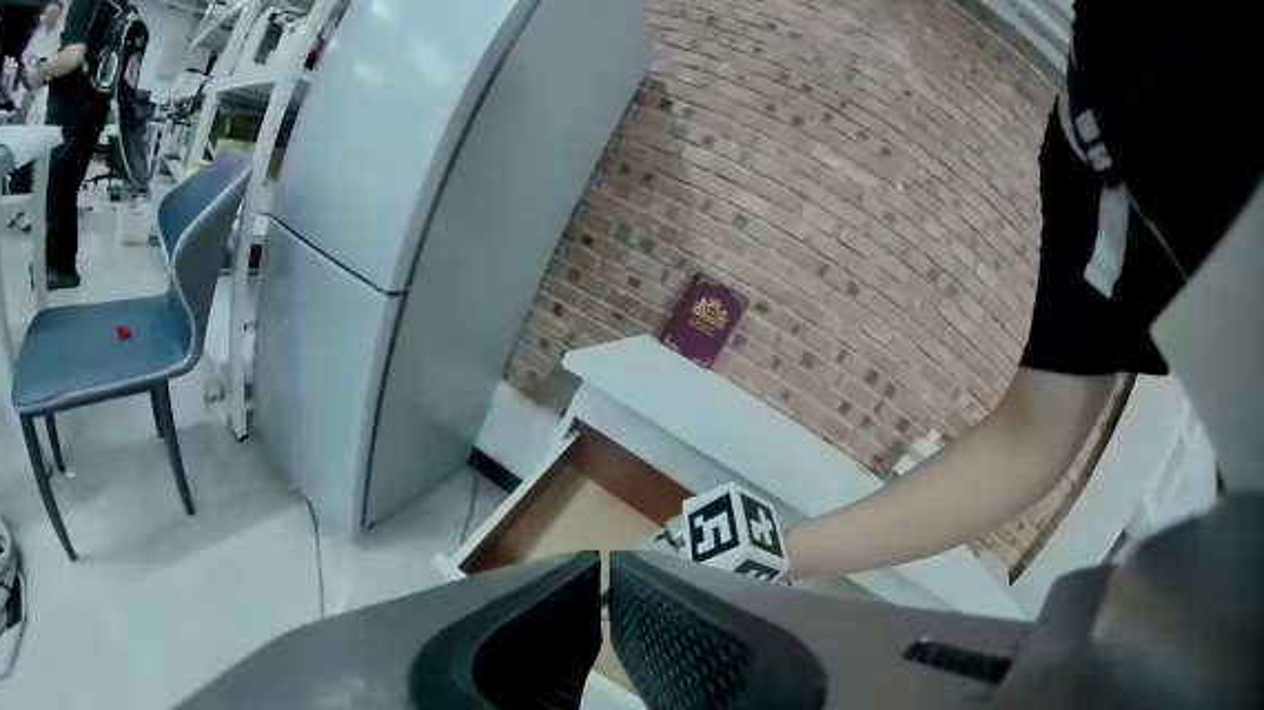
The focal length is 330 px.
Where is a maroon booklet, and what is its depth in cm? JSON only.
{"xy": [701, 322], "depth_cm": 86.0}
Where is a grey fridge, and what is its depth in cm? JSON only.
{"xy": [415, 158], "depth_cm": 40.3}
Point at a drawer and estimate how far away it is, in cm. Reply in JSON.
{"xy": [548, 513], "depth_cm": 51.3}
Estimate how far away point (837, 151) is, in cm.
68.2
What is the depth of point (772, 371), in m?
0.872
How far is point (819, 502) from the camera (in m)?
0.409
